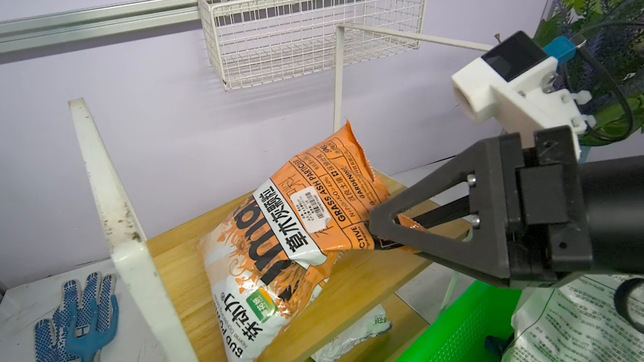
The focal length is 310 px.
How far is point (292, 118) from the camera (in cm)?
58.0
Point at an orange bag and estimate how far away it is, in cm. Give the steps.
Pixel: (271, 253)
Opposite edges: (217, 315), (368, 161)
Apparent size = √((368 − 217)² + (315 − 161)²) = 216 px
Actual size ≈ 16.5 cm
Distance = focal length × actual size ÷ apparent size = 310 × 16.5 ÷ 216 = 23.7 cm
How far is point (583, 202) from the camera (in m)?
0.14
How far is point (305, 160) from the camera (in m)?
0.26
